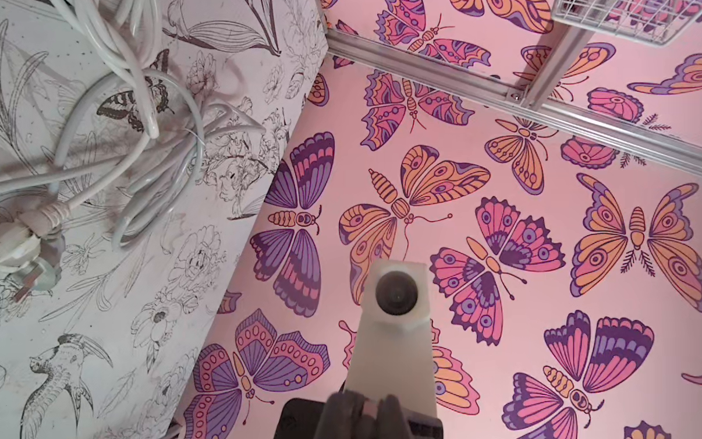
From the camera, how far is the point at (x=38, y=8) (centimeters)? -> It's 26.2 cm away.
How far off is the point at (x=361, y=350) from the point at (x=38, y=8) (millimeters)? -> About 295 mm apart.
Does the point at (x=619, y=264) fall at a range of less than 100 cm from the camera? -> Yes
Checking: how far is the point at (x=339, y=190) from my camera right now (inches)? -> 29.3 in, roughly.
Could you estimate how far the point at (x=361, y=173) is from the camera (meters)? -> 0.743 m or so.
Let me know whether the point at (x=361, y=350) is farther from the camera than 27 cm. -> No
